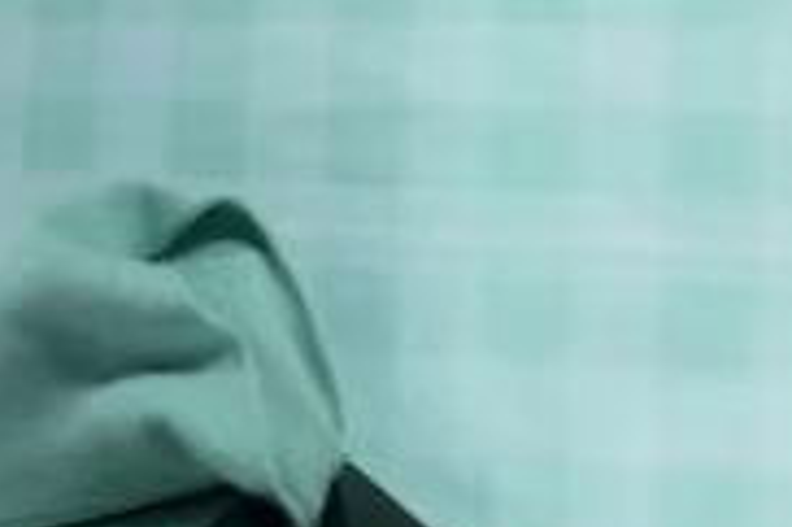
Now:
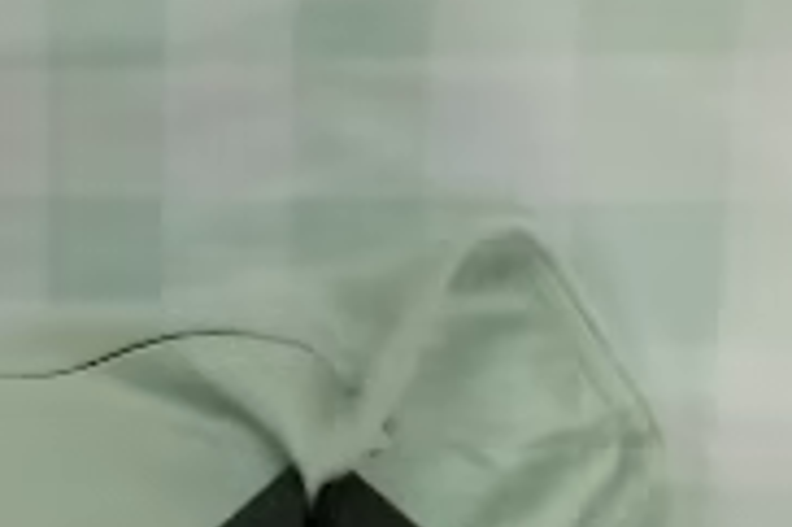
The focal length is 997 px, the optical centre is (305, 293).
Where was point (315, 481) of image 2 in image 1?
on the gripper
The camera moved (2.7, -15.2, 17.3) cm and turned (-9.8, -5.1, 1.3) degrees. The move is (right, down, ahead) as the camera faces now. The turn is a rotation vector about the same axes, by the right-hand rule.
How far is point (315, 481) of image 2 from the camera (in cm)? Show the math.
In image 1: it moves with the camera, so can't triangulate
Estimated depth ≈ 18.4 cm
